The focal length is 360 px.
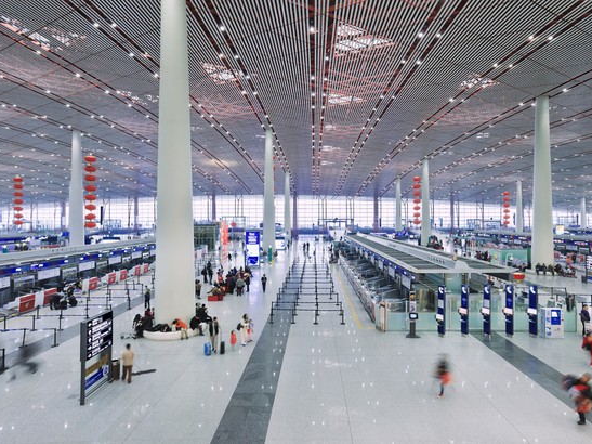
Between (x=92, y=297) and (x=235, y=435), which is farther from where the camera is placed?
(x=92, y=297)

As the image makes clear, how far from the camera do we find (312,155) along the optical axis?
39427 mm

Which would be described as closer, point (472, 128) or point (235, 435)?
point (235, 435)

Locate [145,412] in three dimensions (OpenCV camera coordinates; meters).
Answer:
(-2.60, 3.29, 6.40)

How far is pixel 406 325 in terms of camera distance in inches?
440

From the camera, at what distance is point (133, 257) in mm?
29079

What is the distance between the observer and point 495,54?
15.6 meters

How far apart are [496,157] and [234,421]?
131 ft

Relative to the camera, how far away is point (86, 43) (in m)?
15.0

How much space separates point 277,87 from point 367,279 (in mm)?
11760

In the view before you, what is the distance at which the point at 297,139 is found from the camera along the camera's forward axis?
3277cm

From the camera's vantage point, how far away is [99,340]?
24.8 ft

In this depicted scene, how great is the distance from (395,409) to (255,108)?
21991 mm

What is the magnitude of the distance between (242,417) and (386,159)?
125ft

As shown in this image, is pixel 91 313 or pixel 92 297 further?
pixel 92 297

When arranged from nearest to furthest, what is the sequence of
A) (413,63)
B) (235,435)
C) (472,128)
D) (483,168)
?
(235,435) → (413,63) → (472,128) → (483,168)

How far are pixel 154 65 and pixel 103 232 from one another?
197ft

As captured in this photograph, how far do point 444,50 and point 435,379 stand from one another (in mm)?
13825

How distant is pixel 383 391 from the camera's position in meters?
7.02

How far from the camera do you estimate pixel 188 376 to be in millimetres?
7990

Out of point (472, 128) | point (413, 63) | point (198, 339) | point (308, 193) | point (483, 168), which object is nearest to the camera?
point (198, 339)

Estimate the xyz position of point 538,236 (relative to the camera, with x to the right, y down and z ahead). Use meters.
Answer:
(15.68, 0.94, 22.85)

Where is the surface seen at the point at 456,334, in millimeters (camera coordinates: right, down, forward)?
(4898, 3417, 10892)
